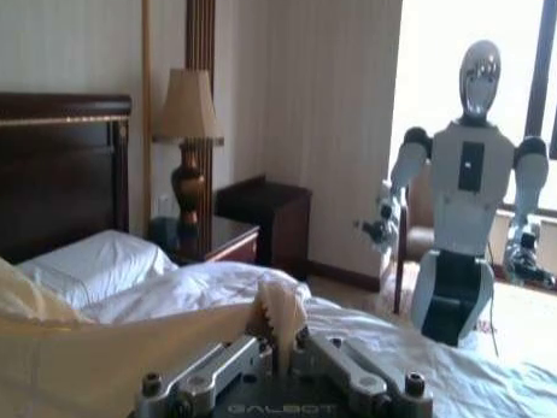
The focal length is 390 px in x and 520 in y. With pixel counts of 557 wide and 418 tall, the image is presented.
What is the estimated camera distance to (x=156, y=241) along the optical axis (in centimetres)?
214.4

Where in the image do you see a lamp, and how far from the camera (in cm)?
(187, 110), 220.5 cm

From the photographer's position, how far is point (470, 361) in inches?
54.19

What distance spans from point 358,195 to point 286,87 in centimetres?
97.5

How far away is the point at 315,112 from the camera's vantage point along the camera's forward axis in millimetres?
3504

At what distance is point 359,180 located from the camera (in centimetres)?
340.0

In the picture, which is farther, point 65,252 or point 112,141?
point 112,141

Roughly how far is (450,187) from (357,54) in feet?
6.450

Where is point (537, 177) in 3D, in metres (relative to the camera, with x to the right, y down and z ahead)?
(0.970, -0.089, 1.544)

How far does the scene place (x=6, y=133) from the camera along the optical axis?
151.9cm

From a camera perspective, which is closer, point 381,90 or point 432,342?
point 432,342

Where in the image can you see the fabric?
(4, 376)

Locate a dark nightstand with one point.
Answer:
(262, 218)

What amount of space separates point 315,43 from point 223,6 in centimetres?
91.9

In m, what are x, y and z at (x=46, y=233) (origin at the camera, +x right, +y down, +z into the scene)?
(-1.073, 0.084, 1.729)

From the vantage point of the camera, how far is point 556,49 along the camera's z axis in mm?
3739

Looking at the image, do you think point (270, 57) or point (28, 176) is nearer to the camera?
point (28, 176)

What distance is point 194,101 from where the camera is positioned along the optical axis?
7.216ft

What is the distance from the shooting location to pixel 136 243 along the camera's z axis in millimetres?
1841

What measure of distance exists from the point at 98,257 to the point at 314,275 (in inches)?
89.13
